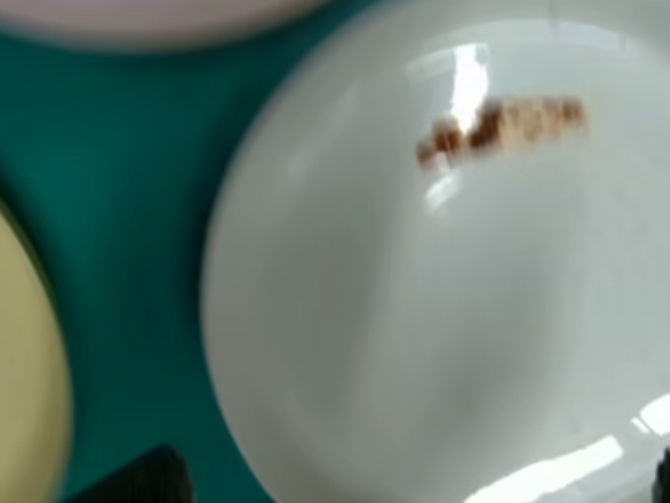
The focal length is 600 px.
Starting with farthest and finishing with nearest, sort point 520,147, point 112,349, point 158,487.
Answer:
point 112,349 > point 520,147 > point 158,487

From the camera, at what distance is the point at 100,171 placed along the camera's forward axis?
178 millimetres

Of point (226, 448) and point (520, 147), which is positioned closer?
point (520, 147)

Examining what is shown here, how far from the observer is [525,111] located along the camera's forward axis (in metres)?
0.17

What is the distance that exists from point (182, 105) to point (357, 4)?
55mm

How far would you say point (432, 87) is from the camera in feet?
0.54

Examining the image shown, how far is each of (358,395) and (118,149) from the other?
101 mm

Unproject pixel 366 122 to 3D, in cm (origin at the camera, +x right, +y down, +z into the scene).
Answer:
(0.9, -3.6, 16.7)

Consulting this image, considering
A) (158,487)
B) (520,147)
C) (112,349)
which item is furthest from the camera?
(112,349)

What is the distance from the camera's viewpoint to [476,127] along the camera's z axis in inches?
6.56

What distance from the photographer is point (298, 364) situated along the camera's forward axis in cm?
18.7

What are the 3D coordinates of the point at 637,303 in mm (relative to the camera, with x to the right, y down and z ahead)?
(97, 17, 180)

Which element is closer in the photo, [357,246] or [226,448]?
[357,246]

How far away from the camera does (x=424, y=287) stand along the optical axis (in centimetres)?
18.1

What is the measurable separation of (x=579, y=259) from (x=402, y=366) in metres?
0.07

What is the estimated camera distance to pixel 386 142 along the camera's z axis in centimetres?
16.8

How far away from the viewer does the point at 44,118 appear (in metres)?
0.17

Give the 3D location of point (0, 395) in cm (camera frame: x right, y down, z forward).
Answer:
(-9.8, 4.3, 19.2)

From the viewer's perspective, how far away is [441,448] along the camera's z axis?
195 millimetres

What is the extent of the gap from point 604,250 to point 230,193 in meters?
0.11

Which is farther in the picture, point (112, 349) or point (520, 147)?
point (112, 349)

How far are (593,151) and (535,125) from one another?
20 millimetres

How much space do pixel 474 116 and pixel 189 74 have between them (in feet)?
0.26
